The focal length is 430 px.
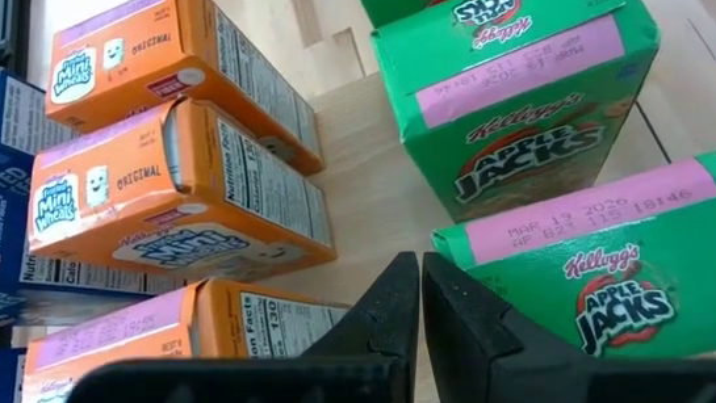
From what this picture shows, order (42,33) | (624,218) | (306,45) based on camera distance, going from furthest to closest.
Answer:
(42,33)
(306,45)
(624,218)

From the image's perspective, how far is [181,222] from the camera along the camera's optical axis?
6.29 inches

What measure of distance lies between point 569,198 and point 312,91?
0.273m

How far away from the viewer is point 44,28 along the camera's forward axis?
49.8 centimetres

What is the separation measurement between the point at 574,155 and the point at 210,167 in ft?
0.444

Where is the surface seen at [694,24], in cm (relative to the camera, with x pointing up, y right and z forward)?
(11.3, 21.4, 25.5)

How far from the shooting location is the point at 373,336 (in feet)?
0.209

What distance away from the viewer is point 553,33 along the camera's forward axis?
0.108 m

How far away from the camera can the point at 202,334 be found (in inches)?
4.89

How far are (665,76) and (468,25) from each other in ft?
0.690

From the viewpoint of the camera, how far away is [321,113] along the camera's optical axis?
0.279 meters

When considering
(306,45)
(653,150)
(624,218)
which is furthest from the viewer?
(306,45)

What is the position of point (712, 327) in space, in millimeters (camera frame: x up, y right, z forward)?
(-26, 74, 84)

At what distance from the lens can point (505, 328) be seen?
65mm

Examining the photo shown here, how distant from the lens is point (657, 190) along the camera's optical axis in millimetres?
92

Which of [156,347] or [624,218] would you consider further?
[156,347]

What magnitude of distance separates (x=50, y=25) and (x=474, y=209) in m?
0.540

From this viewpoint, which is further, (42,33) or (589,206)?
(42,33)

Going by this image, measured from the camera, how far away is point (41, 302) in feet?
0.687

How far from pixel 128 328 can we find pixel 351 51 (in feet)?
0.890

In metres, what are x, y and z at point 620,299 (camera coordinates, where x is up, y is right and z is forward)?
(-0.021, 0.057, 0.089)

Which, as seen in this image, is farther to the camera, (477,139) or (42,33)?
(42,33)

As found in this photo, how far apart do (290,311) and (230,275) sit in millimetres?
76
